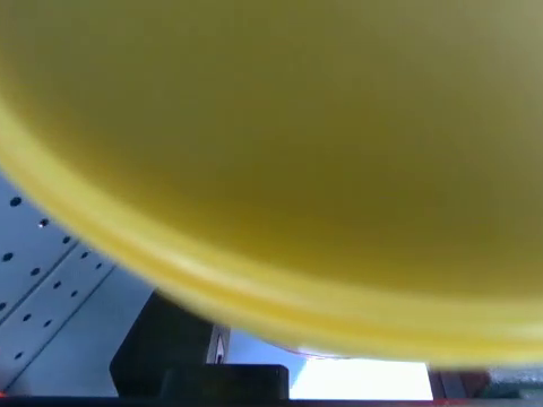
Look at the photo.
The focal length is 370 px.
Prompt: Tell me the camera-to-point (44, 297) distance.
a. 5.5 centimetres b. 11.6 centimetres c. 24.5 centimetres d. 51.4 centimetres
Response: c

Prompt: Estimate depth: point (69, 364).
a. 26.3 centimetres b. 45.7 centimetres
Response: a

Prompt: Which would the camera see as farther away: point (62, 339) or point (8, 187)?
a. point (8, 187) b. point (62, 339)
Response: b

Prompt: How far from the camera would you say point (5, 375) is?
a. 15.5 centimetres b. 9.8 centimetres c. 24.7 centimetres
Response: c

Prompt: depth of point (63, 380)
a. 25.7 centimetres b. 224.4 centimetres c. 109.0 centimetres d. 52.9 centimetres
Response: a

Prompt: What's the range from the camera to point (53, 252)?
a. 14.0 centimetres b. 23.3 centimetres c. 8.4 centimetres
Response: b

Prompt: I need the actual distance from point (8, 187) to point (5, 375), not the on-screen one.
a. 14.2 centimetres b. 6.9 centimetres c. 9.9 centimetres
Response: a

